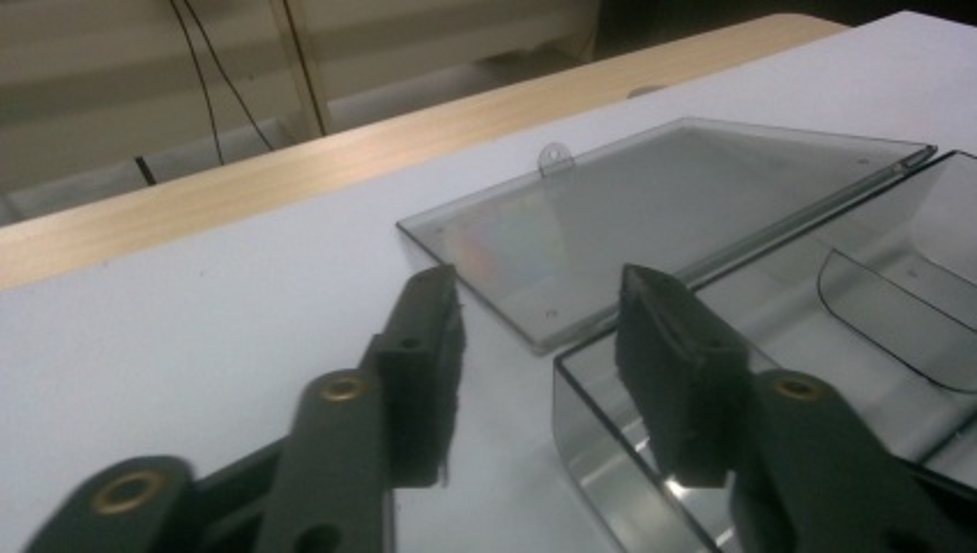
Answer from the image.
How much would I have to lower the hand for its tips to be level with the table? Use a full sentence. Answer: The fingertips are 2.3 inches off the table.
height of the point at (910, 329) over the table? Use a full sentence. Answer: The point at (910, 329) is 0.0 inches above the table.
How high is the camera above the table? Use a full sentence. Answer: The lens's height over the table is 5.7 inches.
